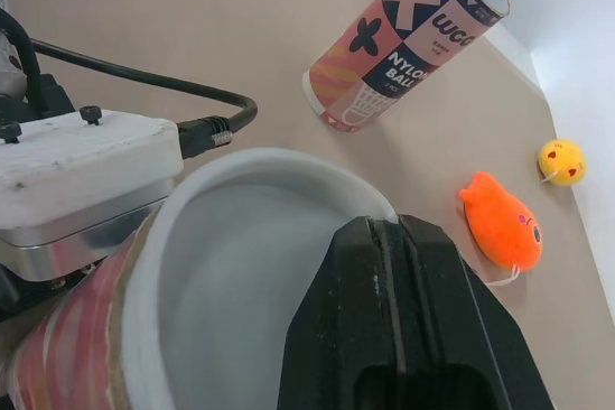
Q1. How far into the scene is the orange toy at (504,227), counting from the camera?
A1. The orange toy at (504,227) sits about 39.9 centimeters away.

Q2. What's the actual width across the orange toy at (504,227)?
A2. It measures about 5.9 centimeters.

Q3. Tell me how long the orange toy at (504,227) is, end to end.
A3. I'd put the orange toy at (504,227) at 9.9 centimeters.

